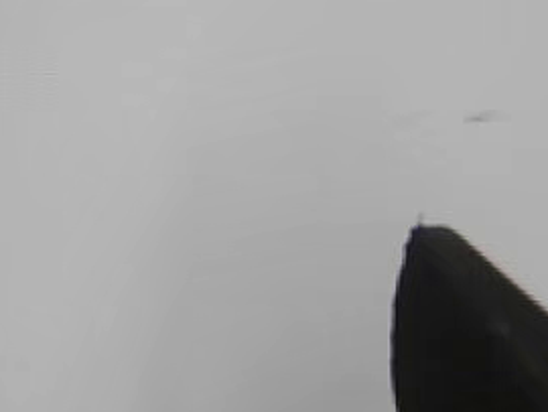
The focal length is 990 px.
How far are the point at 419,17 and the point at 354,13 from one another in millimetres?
27

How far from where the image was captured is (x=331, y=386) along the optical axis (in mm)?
338

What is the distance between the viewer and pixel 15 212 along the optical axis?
0.357 metres

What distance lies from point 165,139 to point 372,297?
0.317ft

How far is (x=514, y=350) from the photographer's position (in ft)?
0.307

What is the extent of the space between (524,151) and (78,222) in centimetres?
17.0

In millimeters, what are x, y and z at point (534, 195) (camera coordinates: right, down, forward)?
(95, -4, 377)

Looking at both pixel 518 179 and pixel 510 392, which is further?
pixel 518 179

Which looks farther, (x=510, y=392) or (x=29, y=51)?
(x=29, y=51)

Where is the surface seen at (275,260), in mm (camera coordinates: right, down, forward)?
(0, 19, 357)

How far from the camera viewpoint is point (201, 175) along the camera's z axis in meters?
0.370

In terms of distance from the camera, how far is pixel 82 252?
352mm

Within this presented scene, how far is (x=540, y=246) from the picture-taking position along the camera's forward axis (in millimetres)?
368

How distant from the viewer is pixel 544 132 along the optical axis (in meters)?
0.390

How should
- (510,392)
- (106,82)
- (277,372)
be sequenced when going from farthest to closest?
1. (106,82)
2. (277,372)
3. (510,392)

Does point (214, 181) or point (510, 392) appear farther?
point (214, 181)

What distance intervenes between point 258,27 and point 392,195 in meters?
0.091

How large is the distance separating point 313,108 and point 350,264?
0.218 ft

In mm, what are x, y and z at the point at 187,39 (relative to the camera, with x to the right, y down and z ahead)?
(-35, -67, 399)

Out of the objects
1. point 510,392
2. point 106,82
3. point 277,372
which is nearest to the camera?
point 510,392

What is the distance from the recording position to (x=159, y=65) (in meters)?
0.391

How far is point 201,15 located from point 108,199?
0.093 metres

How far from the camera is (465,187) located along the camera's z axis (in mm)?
377
